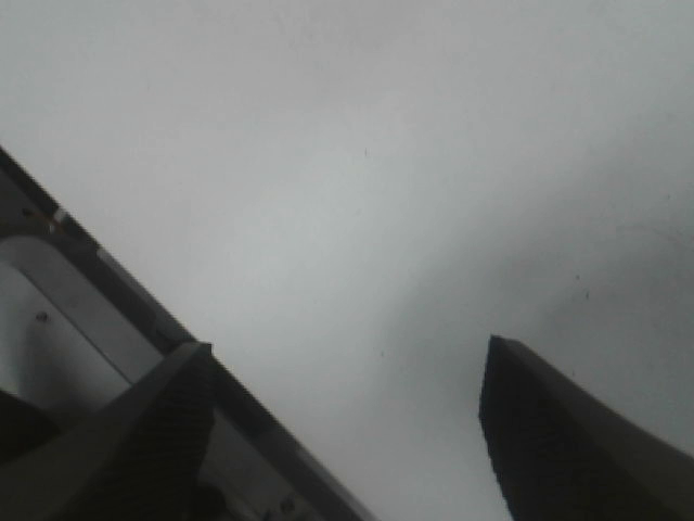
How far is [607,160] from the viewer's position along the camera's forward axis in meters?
0.200

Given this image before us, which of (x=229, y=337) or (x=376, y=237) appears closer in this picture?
(x=376, y=237)

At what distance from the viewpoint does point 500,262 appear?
0.696ft

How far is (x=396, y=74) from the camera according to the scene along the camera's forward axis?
0.220m

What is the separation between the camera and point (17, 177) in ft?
0.908

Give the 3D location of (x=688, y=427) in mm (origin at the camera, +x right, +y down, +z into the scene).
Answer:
(124, 68, 199)

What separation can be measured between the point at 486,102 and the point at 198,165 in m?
0.128

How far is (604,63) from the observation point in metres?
0.199

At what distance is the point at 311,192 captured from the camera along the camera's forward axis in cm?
23.3

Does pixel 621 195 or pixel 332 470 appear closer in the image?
pixel 621 195

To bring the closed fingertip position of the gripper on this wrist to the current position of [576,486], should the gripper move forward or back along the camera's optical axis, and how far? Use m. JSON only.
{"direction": "back", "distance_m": 0.041}

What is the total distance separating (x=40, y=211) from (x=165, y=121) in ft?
0.273

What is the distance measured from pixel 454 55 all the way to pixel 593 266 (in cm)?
9.6

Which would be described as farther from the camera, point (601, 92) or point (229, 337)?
point (229, 337)

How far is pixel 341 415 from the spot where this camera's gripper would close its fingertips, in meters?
0.124

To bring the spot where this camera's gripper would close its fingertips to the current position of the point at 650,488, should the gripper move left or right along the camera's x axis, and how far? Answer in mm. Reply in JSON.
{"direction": "right", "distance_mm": 36}

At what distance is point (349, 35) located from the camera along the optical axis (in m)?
0.225

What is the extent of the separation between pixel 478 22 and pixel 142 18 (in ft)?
0.499

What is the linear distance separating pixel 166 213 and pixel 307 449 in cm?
12.5

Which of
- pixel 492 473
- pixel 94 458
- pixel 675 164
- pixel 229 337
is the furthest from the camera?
pixel 229 337

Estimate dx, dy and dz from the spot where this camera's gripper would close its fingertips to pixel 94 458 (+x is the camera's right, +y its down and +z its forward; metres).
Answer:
(-0.034, -0.002, -0.047)

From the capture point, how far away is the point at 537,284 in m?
0.209

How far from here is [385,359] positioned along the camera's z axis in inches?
8.98

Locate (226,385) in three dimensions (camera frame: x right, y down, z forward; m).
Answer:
(-0.056, 0.068, 0.253)

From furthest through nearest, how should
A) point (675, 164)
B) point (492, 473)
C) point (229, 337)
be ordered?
point (229, 337) → point (492, 473) → point (675, 164)

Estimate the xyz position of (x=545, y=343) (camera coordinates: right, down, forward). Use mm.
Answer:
(77, 40, 210)

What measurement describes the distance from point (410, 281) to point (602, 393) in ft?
0.271
